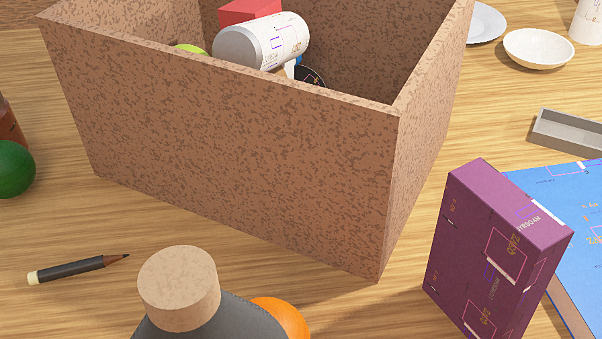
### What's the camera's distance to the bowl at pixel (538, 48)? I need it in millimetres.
About 893 mm.

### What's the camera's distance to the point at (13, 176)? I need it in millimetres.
About 638 mm.

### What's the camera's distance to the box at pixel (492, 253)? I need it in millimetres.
About 449 mm.

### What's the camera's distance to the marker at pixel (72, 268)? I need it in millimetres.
About 584 mm.

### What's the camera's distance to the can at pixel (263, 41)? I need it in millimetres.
About 519 mm.

